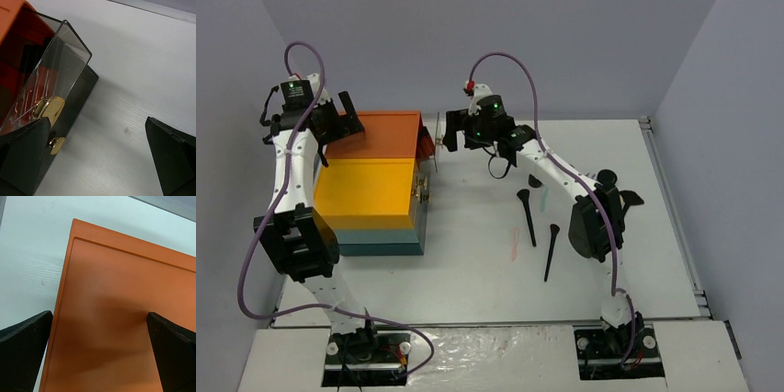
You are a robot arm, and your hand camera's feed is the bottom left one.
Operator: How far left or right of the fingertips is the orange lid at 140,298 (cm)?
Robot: Right 3.7 cm
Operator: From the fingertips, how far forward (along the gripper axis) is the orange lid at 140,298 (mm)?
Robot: About 11 mm
